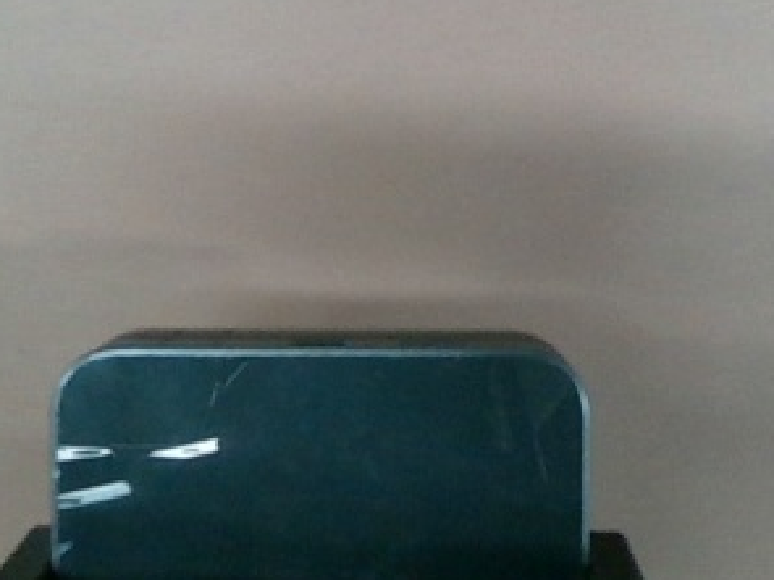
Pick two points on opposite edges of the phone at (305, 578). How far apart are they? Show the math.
Physical size: about 7.1 cm
Endpoints: (59, 578), (583, 578)
Size in the image = 583 - 59 = 524 px
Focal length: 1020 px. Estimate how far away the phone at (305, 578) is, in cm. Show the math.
Depth = focal length * physical size / size in the image = 1020 * 7.1 / 524 = 13.8 cm
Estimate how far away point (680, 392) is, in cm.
22.4
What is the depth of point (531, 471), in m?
0.139
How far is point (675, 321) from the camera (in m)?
0.221
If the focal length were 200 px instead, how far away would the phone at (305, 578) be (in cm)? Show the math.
Depth = focal length * physical size / size in the image = 200 * 7.1 / 524 = 2.7 cm
